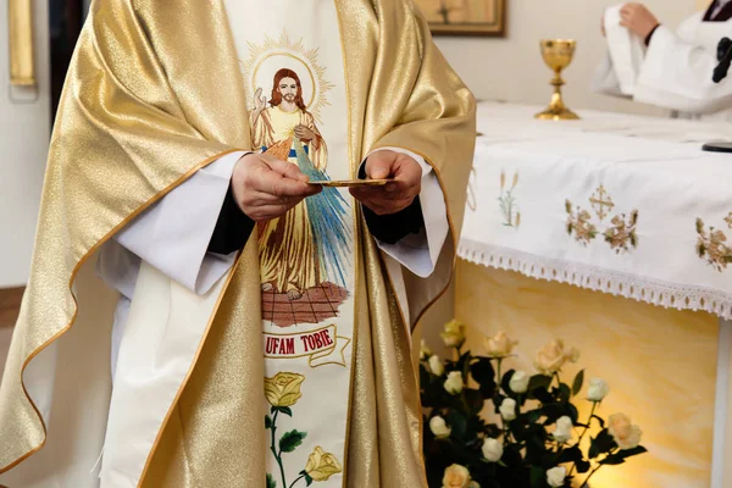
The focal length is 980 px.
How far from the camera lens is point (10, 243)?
17.4 feet

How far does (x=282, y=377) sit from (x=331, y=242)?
24cm

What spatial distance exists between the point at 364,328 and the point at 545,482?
970 millimetres

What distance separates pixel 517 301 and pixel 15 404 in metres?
1.58

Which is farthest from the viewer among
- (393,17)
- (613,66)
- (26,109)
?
(26,109)

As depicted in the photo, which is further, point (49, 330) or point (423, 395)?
point (423, 395)

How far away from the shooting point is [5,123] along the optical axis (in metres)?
5.27

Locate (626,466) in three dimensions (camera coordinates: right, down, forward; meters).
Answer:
(0.68, 0.58, 2.55)

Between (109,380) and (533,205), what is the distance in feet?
3.75

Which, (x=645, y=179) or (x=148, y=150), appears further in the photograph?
(x=645, y=179)

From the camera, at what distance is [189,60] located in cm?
160

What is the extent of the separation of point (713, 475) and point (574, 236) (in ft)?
2.10

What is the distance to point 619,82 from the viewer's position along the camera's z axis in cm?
345

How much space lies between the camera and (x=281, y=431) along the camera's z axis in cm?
167

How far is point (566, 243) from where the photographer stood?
7.74ft

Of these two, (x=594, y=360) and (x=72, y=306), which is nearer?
(x=72, y=306)

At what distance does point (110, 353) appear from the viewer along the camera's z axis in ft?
6.09

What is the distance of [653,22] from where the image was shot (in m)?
3.29

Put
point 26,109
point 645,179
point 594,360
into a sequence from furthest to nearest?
point 26,109
point 594,360
point 645,179

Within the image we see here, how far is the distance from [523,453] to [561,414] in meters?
0.41

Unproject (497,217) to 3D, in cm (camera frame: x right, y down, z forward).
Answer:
(34, -7, 257)

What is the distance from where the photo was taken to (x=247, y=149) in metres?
1.58

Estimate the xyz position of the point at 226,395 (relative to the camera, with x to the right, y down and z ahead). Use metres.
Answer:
(-0.22, 0.24, 1.58)
